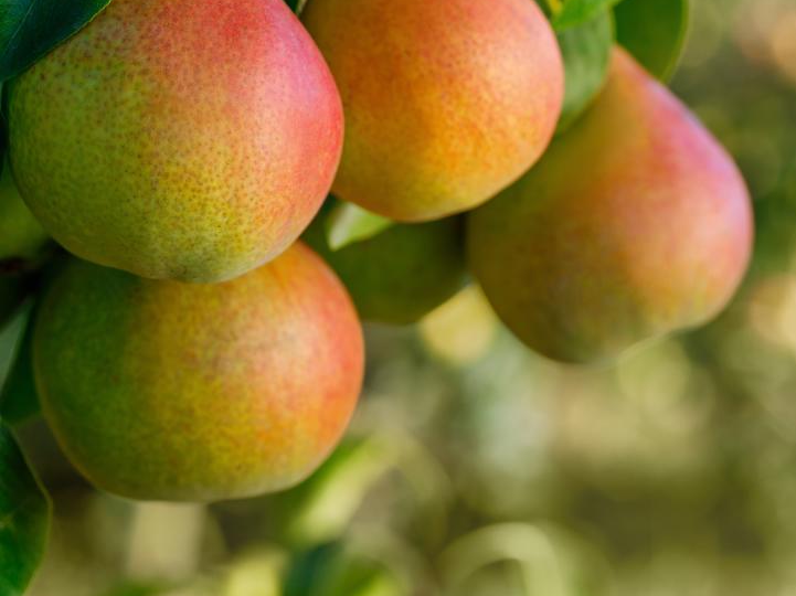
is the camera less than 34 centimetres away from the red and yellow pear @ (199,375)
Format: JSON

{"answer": false}

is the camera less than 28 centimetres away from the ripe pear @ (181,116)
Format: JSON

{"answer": false}

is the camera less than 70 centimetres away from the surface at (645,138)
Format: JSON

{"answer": true}

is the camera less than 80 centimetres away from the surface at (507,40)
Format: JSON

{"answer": true}

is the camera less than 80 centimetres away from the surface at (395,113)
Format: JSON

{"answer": true}

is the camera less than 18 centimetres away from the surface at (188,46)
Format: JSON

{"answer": false}

